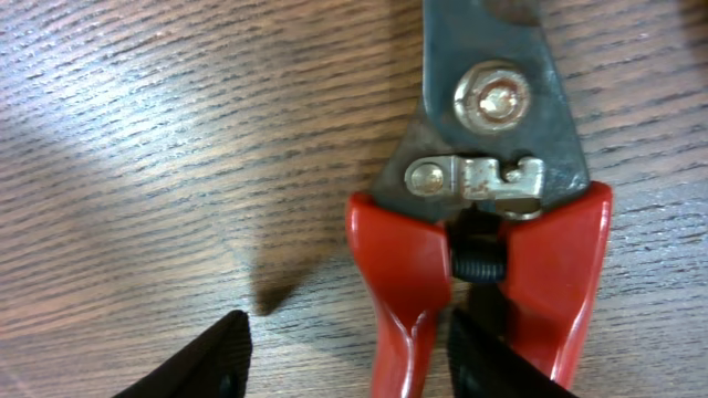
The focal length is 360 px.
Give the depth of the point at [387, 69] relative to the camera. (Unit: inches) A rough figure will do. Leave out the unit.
3
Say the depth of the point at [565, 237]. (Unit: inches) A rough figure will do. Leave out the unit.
3
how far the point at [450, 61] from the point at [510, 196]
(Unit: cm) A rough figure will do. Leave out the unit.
3
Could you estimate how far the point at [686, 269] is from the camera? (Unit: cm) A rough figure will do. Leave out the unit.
8
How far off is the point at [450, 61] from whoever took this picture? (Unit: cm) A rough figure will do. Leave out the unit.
6
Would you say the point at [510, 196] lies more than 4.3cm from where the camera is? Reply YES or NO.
YES.
